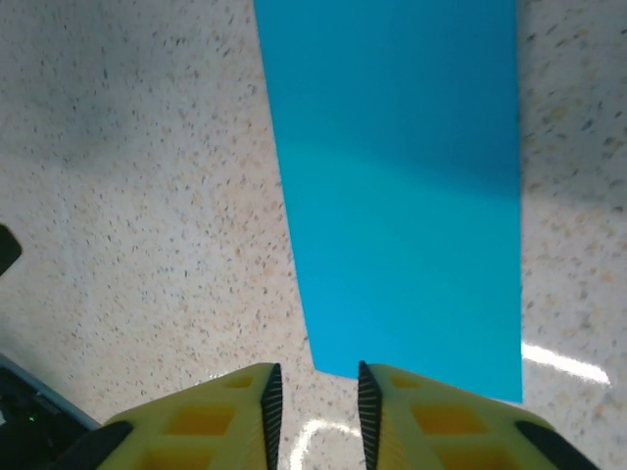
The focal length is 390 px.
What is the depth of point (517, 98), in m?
0.13
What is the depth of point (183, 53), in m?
0.19
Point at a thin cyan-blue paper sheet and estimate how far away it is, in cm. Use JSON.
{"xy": [393, 92], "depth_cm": 14.5}
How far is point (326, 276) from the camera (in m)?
0.18
